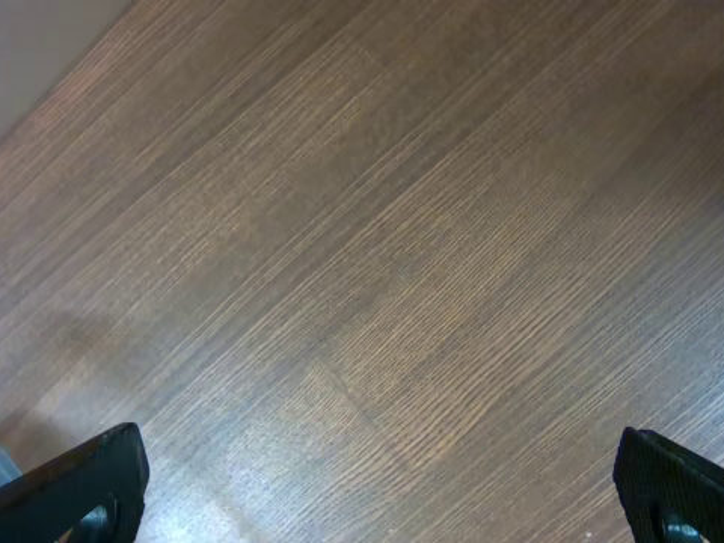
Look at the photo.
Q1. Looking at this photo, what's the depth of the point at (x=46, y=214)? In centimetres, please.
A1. 37.6 centimetres

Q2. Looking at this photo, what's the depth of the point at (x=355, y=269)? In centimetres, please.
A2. 32.9 centimetres

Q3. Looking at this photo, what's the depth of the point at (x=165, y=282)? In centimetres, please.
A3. 35.3 centimetres

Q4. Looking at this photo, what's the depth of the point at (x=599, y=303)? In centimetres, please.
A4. 29.8 centimetres

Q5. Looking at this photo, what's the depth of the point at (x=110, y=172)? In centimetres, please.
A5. 36.9 centimetres

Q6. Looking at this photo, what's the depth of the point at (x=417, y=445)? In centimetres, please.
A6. 31.1 centimetres

